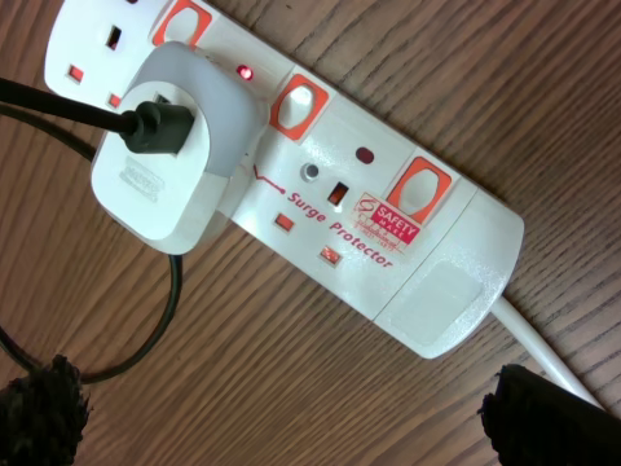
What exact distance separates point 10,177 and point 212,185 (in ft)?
0.532

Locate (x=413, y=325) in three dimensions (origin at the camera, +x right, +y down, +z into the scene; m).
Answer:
(0.039, 0.036, 0.163)

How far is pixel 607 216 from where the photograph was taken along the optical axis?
163 mm

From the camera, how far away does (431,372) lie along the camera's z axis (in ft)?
0.643

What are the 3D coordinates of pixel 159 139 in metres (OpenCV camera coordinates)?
(-0.042, -0.026, 0.116)

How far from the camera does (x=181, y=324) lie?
8.79 inches

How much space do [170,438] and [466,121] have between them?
23.5cm

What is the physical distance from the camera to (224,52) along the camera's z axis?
156mm

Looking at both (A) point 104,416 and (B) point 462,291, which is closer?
(B) point 462,291

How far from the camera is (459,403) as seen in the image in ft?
0.646

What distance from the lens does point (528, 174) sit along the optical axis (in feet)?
0.542

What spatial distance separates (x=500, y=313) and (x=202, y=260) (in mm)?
137

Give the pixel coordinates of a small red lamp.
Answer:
(243, 74)

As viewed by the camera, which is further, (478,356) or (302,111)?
(478,356)

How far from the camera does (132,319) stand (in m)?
0.230

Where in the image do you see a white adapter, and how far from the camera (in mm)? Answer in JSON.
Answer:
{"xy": [149, 196], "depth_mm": 138}

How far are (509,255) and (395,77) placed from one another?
80mm

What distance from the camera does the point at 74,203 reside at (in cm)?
21.9

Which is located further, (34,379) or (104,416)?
(104,416)
